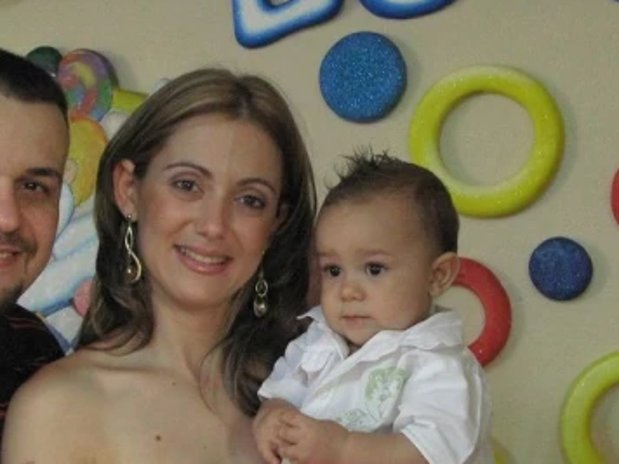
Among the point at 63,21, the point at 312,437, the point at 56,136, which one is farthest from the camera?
the point at 63,21

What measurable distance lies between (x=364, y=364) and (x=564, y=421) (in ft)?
3.91

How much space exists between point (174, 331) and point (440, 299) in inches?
43.2

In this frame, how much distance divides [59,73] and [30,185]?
145cm

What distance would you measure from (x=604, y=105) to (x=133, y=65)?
3.81ft

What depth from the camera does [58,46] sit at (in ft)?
10.9

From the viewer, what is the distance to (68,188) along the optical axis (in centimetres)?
320

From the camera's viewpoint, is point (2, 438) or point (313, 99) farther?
point (313, 99)

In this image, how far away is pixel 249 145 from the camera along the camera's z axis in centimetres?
183

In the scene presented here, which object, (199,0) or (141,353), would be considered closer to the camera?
(141,353)

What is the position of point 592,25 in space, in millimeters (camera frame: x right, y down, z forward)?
(615, -450, 2829)

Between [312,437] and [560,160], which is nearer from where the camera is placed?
[312,437]

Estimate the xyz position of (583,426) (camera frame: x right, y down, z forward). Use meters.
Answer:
(0.57, 0.41, 2.70)

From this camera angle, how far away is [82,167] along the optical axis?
315cm

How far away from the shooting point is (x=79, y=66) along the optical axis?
3192mm

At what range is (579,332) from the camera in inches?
109

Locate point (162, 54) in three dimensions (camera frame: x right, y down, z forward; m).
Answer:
(-0.36, -0.43, 3.20)

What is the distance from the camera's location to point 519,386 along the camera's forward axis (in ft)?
9.18

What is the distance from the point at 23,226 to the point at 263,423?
1.45ft

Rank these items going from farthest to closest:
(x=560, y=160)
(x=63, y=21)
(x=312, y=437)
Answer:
(x=63, y=21) > (x=560, y=160) > (x=312, y=437)

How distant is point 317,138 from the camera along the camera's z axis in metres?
3.01

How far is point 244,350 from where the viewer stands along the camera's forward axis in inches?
74.9

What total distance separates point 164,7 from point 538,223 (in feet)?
3.54
